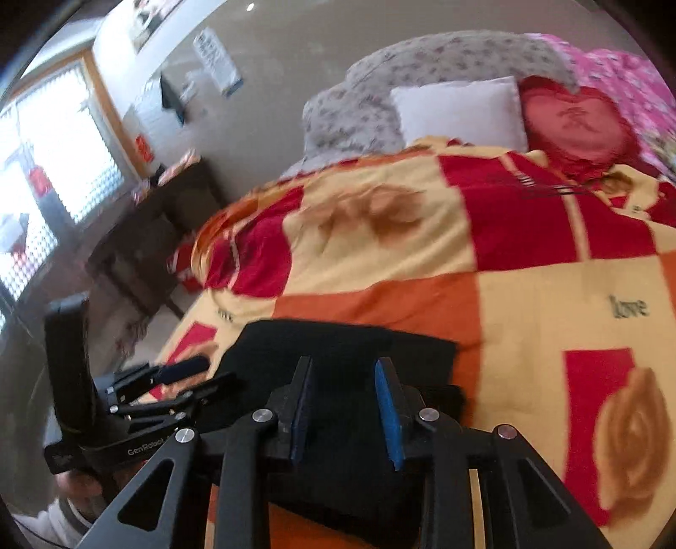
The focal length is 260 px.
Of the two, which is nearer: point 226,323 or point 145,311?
point 226,323

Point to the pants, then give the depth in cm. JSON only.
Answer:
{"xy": [338, 342], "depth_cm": 20.4}

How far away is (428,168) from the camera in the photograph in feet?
1.254

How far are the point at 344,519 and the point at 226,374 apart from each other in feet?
0.462

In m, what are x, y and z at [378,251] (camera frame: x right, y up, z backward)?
(0.048, 0.059, -0.312)

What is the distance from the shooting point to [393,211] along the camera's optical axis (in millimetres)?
293

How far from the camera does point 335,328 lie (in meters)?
0.215

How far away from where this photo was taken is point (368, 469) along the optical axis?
0.142 meters

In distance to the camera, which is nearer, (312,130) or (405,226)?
(405,226)

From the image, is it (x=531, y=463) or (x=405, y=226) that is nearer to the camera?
(x=531, y=463)

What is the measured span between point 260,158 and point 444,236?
1.509 metres

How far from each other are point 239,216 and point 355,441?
2.120 ft

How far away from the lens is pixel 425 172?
378mm

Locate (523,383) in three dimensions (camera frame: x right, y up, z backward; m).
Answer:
(0.146, -0.067, -0.162)

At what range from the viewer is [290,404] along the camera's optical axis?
8.4cm

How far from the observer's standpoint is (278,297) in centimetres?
35.9

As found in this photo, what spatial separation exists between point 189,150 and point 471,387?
2.113 metres

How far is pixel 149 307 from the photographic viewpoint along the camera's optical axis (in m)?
1.857
